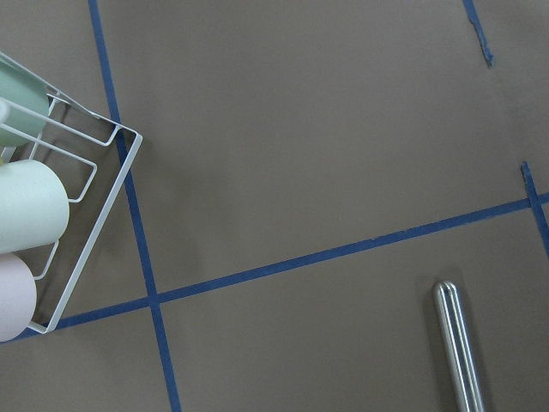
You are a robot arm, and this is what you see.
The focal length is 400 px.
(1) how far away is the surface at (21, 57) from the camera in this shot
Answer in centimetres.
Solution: 45 centimetres
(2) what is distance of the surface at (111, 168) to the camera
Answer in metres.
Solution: 0.43 metres
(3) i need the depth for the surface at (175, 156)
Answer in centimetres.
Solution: 43 centimetres
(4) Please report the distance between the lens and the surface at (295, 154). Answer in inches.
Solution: 17 inches
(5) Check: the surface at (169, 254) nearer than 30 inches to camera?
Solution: yep
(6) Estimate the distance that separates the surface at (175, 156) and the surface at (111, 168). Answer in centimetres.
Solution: 7 centimetres
